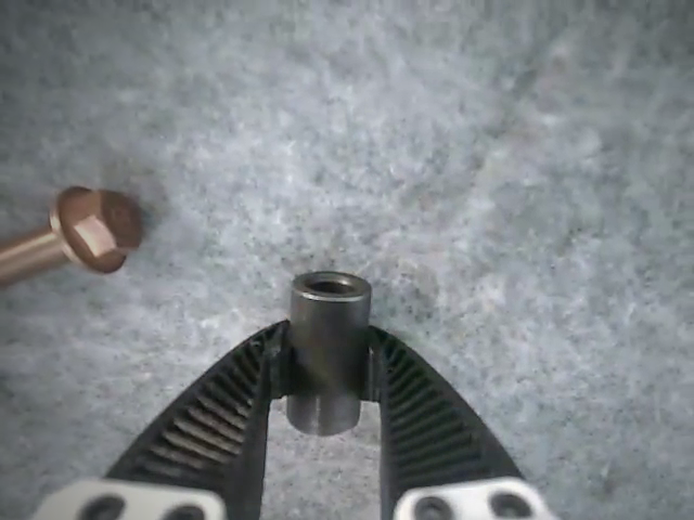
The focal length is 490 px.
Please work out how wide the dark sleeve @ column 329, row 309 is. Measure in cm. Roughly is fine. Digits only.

2

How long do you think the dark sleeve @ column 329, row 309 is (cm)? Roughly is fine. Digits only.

4

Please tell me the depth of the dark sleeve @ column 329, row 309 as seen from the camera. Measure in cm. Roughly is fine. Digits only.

11

